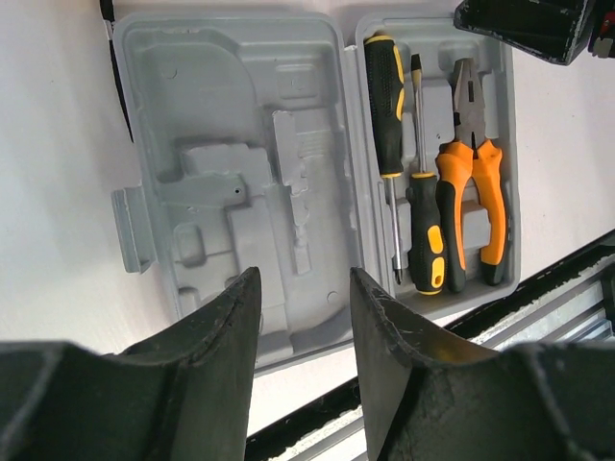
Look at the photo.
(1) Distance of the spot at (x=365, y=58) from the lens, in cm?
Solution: Roughly 22.6 cm.
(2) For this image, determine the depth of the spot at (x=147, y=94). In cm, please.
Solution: Roughly 20.3 cm.
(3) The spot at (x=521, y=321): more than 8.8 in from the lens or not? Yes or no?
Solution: Yes.
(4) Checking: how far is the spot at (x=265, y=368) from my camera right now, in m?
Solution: Roughly 0.228 m.
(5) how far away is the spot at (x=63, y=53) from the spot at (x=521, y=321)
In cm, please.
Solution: Roughly 37.8 cm.
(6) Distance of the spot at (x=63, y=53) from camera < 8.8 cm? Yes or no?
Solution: No.
